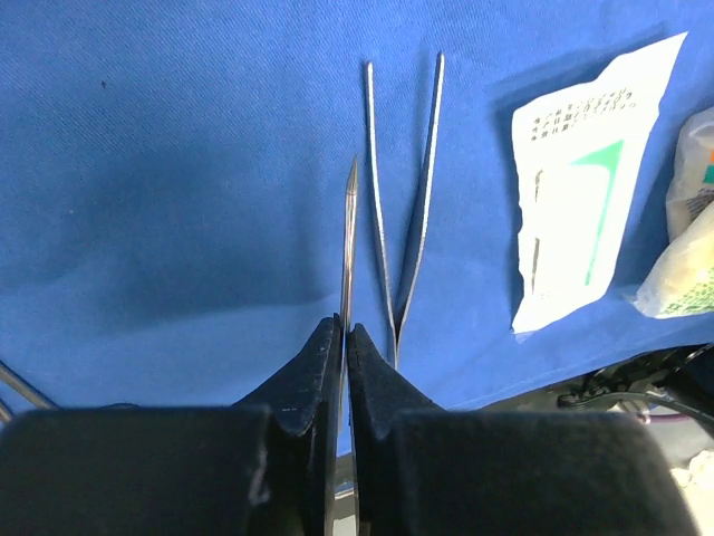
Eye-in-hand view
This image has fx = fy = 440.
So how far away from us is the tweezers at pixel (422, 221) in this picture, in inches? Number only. 5.9
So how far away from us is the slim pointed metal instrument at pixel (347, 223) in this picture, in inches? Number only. 5.5
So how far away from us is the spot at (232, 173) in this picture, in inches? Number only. 4.8
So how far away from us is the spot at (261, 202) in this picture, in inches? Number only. 5.1
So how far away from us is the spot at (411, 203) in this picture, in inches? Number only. 5.8
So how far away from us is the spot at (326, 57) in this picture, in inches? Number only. 4.3
